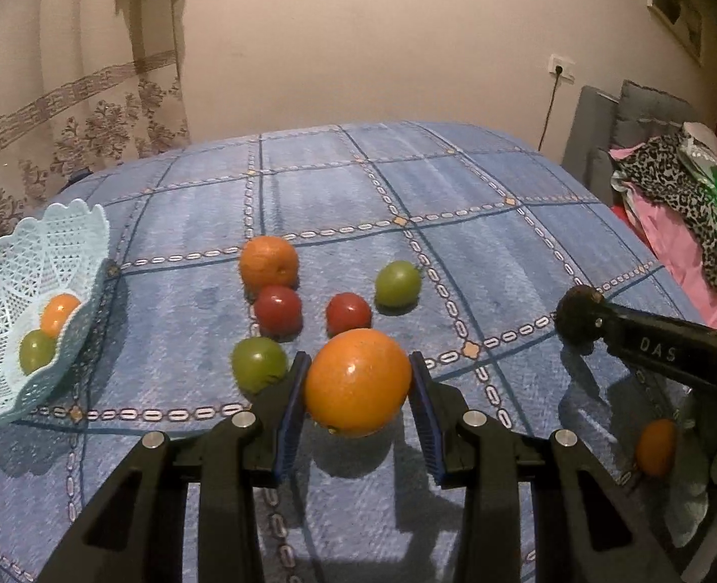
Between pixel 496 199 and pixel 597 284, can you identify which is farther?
pixel 496 199

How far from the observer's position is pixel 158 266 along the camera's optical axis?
20.9 centimetres

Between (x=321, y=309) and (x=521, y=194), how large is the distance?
0.256 metres

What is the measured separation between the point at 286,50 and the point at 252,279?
98.9 cm

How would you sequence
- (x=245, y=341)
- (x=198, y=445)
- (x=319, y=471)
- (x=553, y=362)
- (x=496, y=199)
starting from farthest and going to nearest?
(x=496, y=199), (x=553, y=362), (x=245, y=341), (x=319, y=471), (x=198, y=445)

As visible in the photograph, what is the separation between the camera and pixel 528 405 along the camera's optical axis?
153mm

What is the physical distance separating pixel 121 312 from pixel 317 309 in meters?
0.146

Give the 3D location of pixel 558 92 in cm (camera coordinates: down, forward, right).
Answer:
(-91.0, 98.7, 93.0)

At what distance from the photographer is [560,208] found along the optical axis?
290 mm

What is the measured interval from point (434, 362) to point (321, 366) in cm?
9.3

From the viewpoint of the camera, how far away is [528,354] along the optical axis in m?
0.176

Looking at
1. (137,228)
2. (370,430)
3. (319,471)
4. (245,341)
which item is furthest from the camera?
(137,228)

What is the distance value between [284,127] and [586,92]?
1410 mm

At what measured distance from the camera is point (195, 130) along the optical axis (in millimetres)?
883

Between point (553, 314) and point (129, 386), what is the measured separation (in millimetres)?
288

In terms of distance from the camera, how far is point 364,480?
0.419 ft

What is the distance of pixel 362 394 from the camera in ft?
0.312

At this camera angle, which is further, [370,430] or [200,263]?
[200,263]

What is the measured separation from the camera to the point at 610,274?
22.1 centimetres

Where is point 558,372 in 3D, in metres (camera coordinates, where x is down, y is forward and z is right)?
(0.053, 0.166, 0.129)

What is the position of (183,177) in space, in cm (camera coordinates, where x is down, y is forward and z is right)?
(-13.2, 30.6, -20.6)

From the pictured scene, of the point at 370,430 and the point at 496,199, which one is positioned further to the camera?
the point at 496,199

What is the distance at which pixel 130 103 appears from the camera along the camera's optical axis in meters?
0.581
